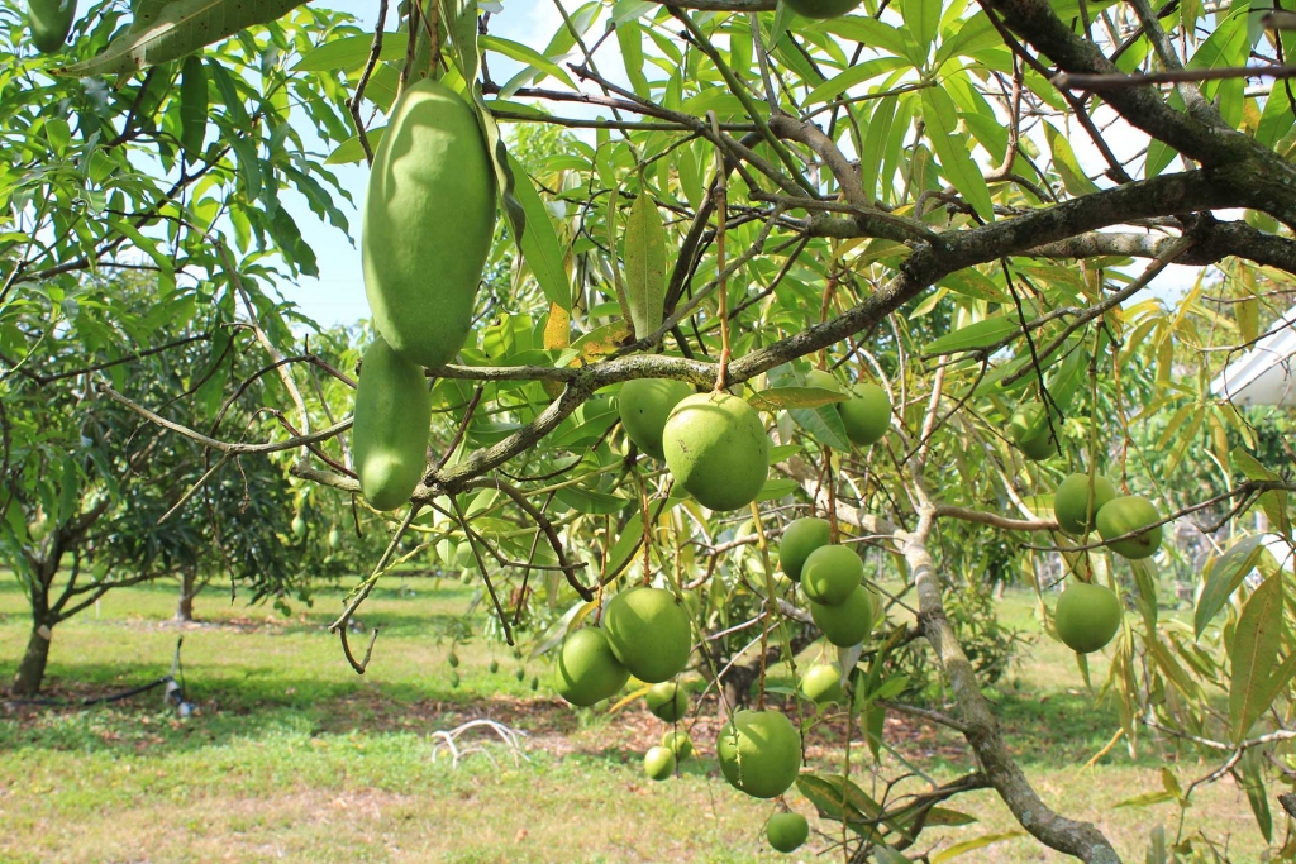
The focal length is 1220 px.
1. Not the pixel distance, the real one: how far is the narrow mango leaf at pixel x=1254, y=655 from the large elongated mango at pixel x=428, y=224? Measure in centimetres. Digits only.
94.7
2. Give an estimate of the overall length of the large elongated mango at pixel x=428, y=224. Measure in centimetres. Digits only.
16.0
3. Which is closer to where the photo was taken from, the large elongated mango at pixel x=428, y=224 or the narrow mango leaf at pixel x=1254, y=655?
large elongated mango
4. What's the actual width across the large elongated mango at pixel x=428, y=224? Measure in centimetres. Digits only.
7.3
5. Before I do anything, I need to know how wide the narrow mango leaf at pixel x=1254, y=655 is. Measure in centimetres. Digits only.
4.4
